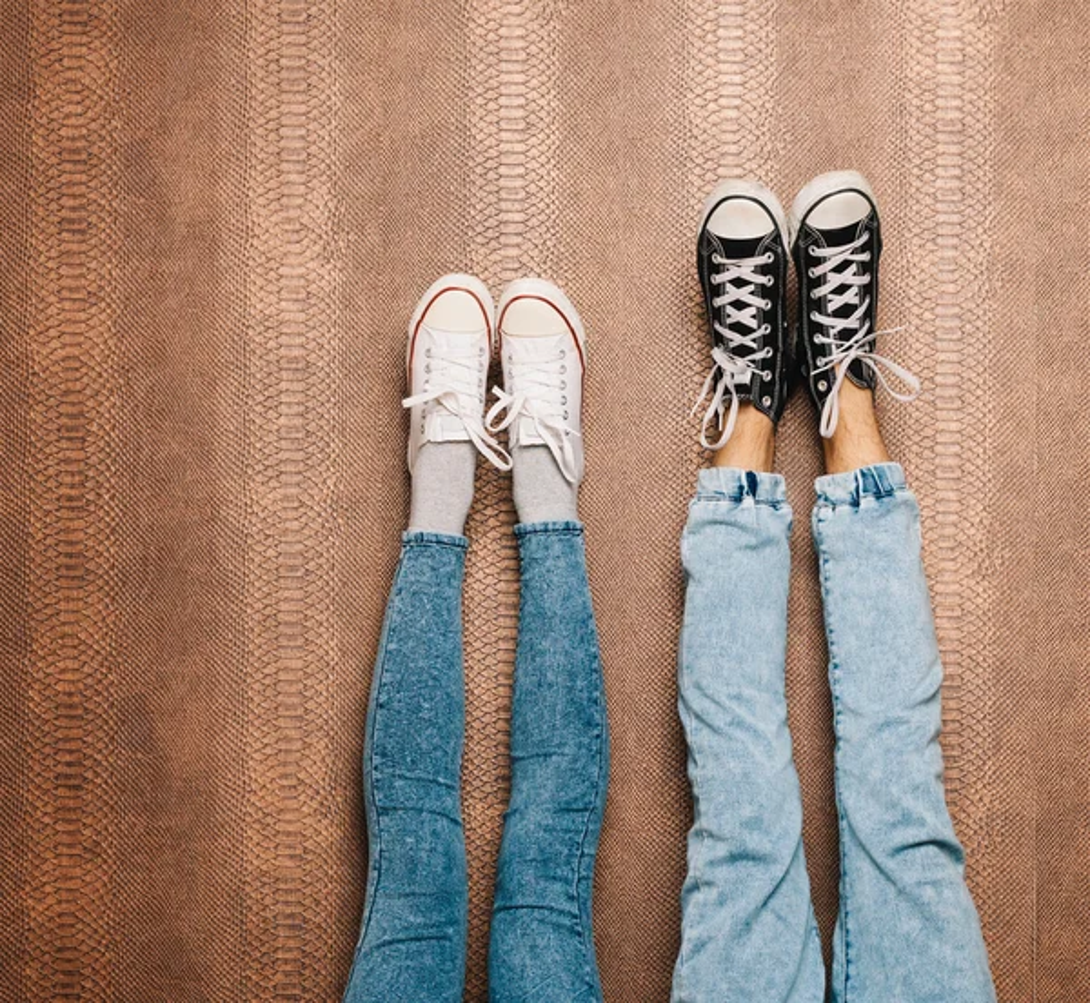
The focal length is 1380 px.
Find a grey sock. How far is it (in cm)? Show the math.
Position in the image: (442, 487)
Endpoints: (435, 531), (451, 442)
Apparent size = √((451 − 435)² + (531 − 442)²) = 90 px
Actual size ≈ 9.6 cm
Distance = focal length × actual size ÷ apparent size = 1380 × 9.6 ÷ 90 = 147.2 cm
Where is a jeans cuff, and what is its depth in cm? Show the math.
Position in the image: (860, 484)
Endpoints: (818, 493), (903, 476)
Apparent size = √((903 − 818)² + (493 − 476)²) = 87 px
Actual size ≈ 8.9 cm
Distance = focal length × actual size ÷ apparent size = 1380 × 8.9 ÷ 87 = 141.2 cm
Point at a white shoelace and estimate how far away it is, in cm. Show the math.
Position in the image: (851, 324)
Endpoints: (831, 435), (836, 248)
Apparent size = √((836 − 831)² + (435 − 248)²) = 187 px
Actual size ≈ 20.0 cm
Distance = focal length × actual size ÷ apparent size = 1380 × 20.0 ÷ 187 = 147.6 cm
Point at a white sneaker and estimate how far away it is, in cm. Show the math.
Position in the image: (542, 373)
Endpoints: (531, 278), (571, 482)
Apparent size = √((571 − 531)² + (482 − 278)²) = 208 px
Actual size ≈ 22.2 cm
Distance = focal length × actual size ÷ apparent size = 1380 × 22.2 ÷ 208 = 147.3 cm
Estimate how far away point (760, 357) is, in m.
1.478
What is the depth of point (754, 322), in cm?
147.5
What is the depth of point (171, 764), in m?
1.487
